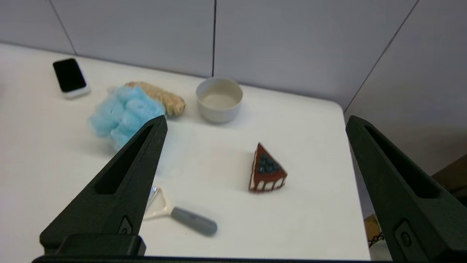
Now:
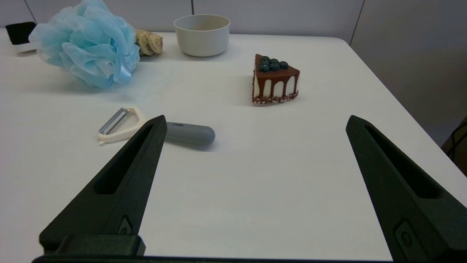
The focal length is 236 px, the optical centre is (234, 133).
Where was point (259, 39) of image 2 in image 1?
[268, 98]
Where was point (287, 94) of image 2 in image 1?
[276, 186]
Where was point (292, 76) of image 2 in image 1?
[281, 178]
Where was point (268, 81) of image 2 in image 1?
[262, 181]
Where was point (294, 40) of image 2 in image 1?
[298, 103]
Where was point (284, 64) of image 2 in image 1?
[276, 166]
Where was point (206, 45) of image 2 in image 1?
[220, 117]
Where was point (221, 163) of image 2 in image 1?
[218, 251]
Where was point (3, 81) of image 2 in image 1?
[59, 134]
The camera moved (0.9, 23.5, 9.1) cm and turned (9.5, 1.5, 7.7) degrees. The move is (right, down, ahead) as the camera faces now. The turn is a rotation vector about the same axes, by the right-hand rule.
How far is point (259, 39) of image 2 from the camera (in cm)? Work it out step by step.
Match in image 1: (268, 98)
Lens distortion: small
With the camera's turn undone = (268, 98) rotated by (-9.5, -1.5, -7.7) degrees = (259, 134)
Shift in y = 134 − 39 = 95 px
Pixels from centre = 134 − 133 = 1 px
Depth = (focal length × move down − pixels from centre × move ahead) / shift = (236 × 23.5 − 1 × 9.1) / 95 = (5546 − 9.1) / 95 = 5536.9 / 95 = 58.3 cm
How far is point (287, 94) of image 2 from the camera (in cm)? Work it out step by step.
Match in image 1: (276, 186)
Lens distortion: small
With the camera's turn undone = (276, 186) rotated by (-9.5, -1.5, -7.7) degrees = (281, 222)
Shift in y = 222 − 94 = 128 px
Pixels from centre = 222 − 133 = 89 px
Depth = (focal length × move down − pixels from centre × move ahead) / shift = (236 × 23.5 − 89 × 9.1) / 128 = (5546 − 809.9) / 128 = 4736.1 / 128 = 37.0 cm
